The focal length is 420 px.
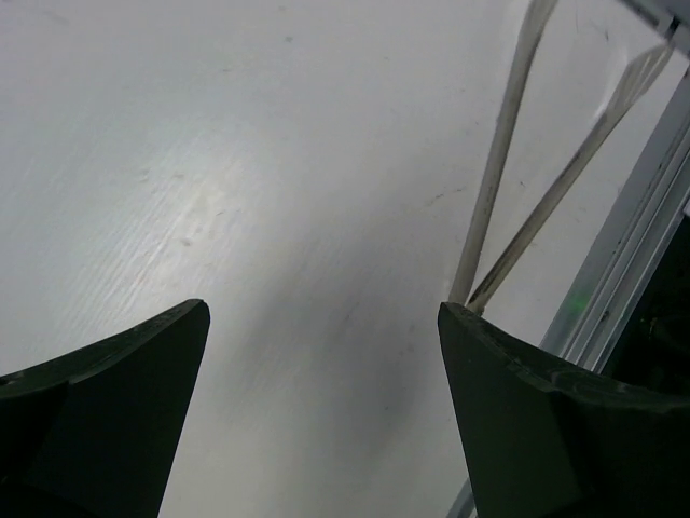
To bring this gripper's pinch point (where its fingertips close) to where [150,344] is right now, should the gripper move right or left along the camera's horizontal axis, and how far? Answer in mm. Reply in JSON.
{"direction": "left", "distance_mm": 42}

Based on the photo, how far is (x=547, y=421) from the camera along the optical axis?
7.3 cm

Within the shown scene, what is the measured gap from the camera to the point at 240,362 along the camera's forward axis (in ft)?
1.005

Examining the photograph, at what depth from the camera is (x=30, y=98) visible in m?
0.277

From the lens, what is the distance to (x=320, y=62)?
1.018ft

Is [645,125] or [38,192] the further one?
[645,125]

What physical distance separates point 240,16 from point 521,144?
9.26 inches

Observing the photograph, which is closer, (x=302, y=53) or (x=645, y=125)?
(x=302, y=53)

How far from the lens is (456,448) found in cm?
33.8

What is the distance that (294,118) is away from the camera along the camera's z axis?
30.8 cm

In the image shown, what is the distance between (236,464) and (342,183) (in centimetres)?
22.0

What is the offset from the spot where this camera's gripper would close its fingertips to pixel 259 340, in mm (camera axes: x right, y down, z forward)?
(-51, 39, 159)

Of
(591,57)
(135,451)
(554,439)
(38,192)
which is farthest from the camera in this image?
(591,57)

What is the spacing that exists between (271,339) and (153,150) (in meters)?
0.156

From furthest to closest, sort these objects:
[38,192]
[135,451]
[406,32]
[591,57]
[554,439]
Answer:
[591,57] > [406,32] > [38,192] > [135,451] > [554,439]

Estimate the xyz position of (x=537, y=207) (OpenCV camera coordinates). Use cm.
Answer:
(16.4, -4.5, 34.5)

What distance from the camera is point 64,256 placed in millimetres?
283

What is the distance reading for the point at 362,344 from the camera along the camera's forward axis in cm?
32.2

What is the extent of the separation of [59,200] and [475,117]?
0.309 m

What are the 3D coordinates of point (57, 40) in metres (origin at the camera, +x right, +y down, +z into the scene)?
(-0.186, -0.148, 0.279)

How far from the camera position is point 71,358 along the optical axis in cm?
9.2

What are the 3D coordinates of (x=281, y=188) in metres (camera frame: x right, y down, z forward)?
(-0.040, -0.054, 0.308)

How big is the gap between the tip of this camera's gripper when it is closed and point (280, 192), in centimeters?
17.6

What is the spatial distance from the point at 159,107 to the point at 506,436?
0.967ft

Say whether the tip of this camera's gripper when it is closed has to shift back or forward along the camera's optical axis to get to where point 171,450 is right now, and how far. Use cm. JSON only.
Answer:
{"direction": "back", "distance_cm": 2.8}

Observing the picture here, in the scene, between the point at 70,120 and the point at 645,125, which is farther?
the point at 645,125

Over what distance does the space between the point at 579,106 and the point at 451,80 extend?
11.6 cm
